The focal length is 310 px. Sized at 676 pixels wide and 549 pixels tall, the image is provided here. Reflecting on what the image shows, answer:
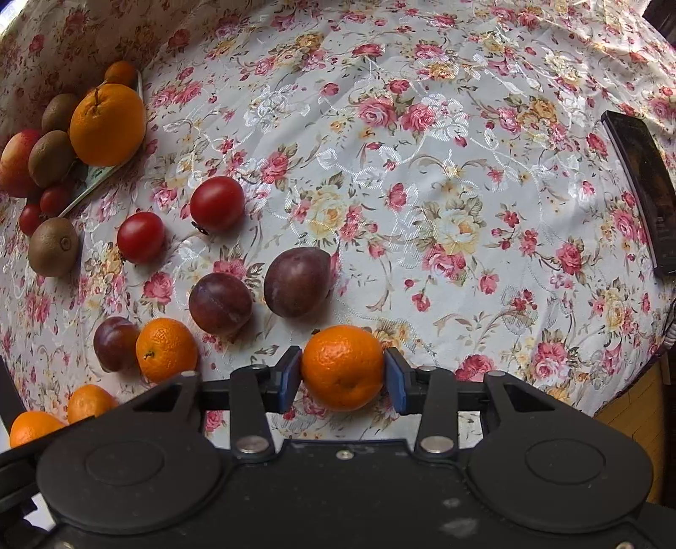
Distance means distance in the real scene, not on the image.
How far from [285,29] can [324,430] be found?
1.090ft

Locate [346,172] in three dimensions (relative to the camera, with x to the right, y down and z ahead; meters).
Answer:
(0.000, -0.066, 0.190)

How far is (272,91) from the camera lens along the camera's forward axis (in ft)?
0.672

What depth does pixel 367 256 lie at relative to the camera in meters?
0.180

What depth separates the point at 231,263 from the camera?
0.600 ft

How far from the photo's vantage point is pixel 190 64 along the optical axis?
22.2 centimetres

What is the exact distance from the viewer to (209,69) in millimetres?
220

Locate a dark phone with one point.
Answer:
[646, 190]

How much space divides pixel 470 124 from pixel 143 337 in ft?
0.827

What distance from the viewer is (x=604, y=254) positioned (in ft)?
0.566

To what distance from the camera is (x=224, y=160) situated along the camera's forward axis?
196 mm

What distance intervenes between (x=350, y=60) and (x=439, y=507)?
0.889ft

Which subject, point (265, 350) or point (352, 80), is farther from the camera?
point (352, 80)

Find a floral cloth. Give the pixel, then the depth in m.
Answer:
[444, 148], 0.191 m

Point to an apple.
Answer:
(16, 165)

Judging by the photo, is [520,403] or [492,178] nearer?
[520,403]

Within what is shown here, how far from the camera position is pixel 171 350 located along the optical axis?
0.490 ft

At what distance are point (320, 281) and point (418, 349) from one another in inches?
2.61

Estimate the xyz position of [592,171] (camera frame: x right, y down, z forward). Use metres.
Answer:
(0.194, -0.084, 0.184)
